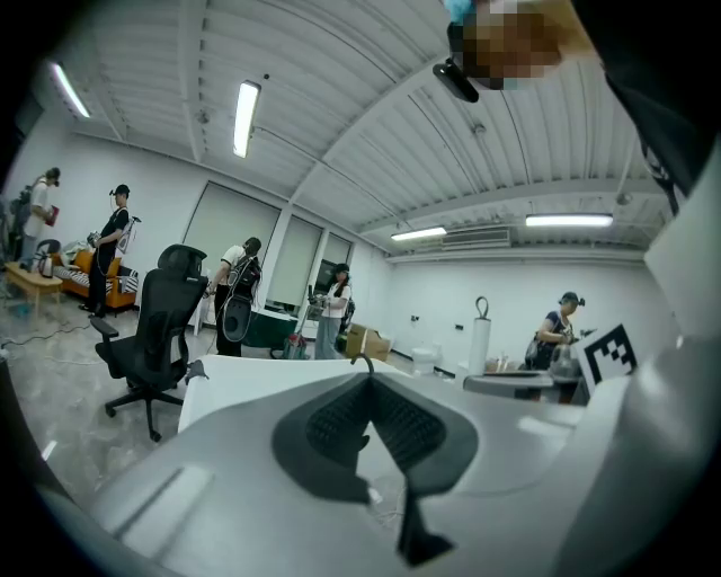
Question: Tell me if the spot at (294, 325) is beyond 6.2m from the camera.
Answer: nope

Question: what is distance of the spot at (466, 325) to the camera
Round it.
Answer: ~3.1m

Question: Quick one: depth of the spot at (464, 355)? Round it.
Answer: ~3.0m

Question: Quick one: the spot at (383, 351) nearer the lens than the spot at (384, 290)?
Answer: yep

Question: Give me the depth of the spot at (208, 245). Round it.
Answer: ~2.3m

